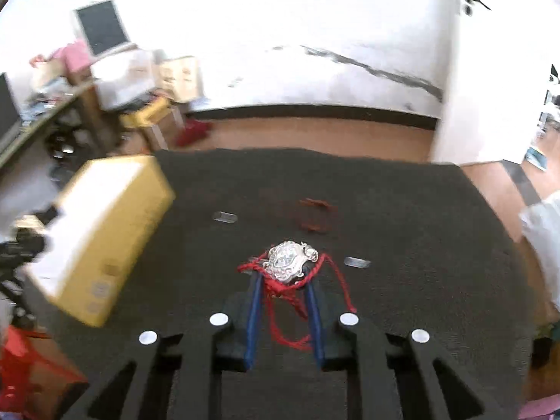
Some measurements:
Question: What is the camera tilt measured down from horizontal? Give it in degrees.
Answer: 47 degrees

